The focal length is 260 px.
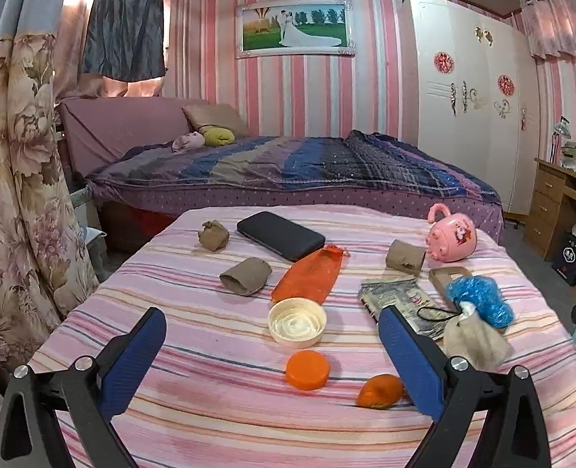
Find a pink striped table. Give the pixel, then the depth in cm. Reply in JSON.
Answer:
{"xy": [228, 432], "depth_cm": 15.6}

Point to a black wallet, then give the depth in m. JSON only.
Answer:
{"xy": [279, 235], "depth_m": 0.442}

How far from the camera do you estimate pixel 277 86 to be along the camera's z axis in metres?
2.592

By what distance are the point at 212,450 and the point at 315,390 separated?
10.3 centimetres

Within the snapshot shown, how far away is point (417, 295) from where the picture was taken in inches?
11.82

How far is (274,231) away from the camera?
1.479 feet

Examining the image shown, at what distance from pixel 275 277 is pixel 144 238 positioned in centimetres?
114.0

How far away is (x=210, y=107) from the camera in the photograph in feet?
8.151

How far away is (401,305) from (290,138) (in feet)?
7.223

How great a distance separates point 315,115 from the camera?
8.742 ft

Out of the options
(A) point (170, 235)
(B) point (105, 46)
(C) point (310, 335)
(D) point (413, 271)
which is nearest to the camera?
(C) point (310, 335)

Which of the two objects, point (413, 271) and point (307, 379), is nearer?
point (307, 379)

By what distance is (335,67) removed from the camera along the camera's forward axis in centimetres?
239.3

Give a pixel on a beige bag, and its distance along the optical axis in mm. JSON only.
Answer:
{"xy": [474, 341], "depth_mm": 184}

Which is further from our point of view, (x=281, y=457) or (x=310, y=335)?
(x=310, y=335)

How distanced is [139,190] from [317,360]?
1183mm

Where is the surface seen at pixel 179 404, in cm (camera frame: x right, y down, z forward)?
(-9.0, 14.6, 17.3)

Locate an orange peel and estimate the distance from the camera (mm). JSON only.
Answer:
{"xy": [379, 391], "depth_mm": 175}

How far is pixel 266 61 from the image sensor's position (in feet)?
8.116

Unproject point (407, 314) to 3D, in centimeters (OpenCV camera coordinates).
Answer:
(14.0, 9.2, 27.1)

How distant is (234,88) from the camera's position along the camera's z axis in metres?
2.660

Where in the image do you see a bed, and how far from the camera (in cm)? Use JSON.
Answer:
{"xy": [292, 171], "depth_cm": 101.7}

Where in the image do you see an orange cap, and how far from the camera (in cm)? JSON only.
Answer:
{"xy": [308, 370], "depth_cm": 20.7}
